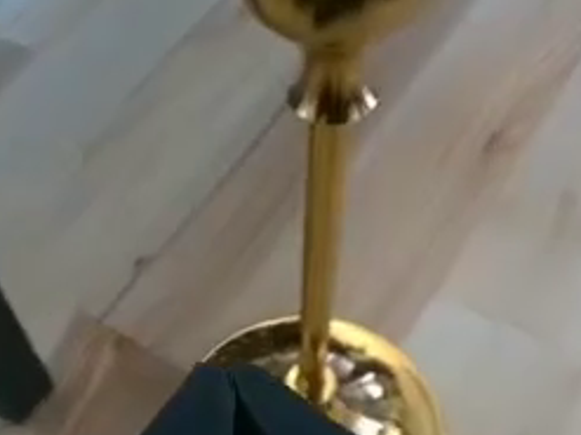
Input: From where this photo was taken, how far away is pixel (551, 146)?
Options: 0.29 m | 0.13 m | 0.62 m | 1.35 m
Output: 0.29 m
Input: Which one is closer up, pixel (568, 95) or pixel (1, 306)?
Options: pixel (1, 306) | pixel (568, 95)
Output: pixel (1, 306)
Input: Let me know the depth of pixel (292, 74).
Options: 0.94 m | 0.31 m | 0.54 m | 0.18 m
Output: 0.31 m
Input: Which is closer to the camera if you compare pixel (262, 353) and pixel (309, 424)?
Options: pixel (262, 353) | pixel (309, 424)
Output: pixel (309, 424)
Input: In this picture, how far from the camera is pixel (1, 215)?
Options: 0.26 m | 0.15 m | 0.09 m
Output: 0.26 m
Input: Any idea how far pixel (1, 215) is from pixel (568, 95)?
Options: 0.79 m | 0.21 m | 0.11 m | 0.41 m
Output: 0.21 m
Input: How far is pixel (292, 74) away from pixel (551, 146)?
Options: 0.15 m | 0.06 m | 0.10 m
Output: 0.10 m
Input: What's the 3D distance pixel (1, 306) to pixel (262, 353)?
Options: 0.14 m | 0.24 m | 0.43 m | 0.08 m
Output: 0.08 m
